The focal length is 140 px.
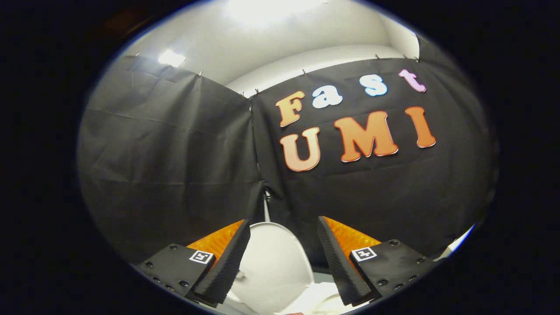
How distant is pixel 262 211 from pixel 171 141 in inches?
37.89

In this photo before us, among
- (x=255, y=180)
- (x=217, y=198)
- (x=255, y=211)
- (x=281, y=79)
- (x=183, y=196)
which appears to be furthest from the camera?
(x=281, y=79)

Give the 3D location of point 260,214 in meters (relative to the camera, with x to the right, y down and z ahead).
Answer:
(-0.202, 0.504, 1.149)

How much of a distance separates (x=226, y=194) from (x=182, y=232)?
459mm

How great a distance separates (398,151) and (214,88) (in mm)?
1701

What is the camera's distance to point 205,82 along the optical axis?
1045 mm

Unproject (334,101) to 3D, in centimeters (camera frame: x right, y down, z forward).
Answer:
(41.2, -57.8, 102.3)

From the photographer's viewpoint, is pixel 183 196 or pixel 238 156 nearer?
pixel 183 196

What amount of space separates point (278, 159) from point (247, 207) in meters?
0.563

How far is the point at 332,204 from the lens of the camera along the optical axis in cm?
97.5

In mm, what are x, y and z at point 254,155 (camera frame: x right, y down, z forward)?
(-288, -82, 1370)

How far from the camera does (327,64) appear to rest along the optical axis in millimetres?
1220

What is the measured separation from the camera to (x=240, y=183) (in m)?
1.108

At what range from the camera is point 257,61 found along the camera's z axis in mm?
1623

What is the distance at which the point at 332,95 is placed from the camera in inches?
40.85

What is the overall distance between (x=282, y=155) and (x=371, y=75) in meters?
1.188

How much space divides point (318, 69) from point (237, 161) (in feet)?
4.398

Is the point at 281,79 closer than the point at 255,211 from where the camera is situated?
No

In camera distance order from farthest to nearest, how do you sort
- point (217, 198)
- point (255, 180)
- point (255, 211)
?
point (255, 180)
point (255, 211)
point (217, 198)

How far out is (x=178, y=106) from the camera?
768 millimetres

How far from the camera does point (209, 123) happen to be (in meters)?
1.008

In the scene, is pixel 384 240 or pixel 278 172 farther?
pixel 278 172

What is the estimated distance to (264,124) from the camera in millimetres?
1446
